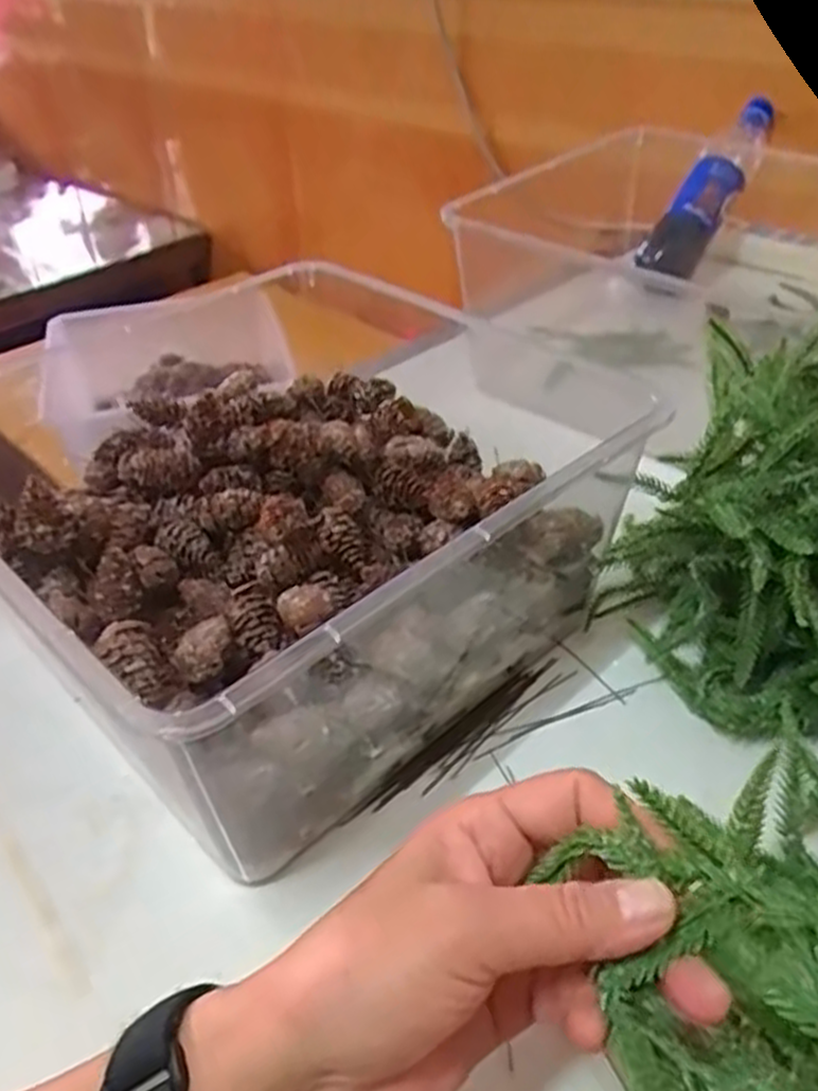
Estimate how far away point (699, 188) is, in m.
0.825
